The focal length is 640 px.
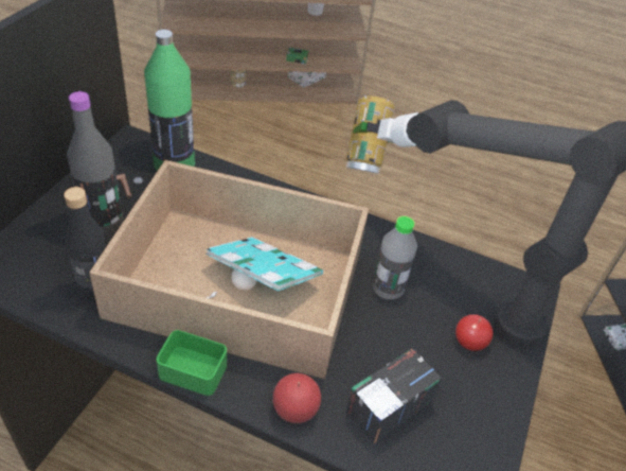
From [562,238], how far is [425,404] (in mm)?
338

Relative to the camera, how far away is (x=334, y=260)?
4.098 ft

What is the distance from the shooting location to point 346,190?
2562mm

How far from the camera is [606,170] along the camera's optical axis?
0.859 metres

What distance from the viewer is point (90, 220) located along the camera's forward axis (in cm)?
102.6

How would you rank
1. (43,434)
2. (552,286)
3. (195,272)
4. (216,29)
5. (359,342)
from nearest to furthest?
(552,286) < (359,342) < (195,272) < (43,434) < (216,29)

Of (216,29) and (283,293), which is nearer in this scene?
(283,293)

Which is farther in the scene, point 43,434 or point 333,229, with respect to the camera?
point 43,434

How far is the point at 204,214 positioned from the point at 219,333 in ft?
1.063

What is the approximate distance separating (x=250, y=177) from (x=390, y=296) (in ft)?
1.388

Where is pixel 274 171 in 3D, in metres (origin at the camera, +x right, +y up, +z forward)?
(-0.155, 0.260, 2.604)

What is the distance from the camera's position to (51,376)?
1.584 m

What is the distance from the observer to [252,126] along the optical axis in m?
2.799

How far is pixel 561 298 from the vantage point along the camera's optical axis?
2.263 meters

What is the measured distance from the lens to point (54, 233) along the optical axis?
123.5cm

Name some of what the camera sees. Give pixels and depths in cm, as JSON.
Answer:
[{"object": "box", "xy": [393, 395], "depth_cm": 97.3}, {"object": "bottle", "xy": [395, 260], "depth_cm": 112.3}]

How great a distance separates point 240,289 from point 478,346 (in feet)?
1.397

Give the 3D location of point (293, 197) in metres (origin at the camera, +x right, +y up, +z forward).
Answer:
(-0.036, 0.070, 1.204)
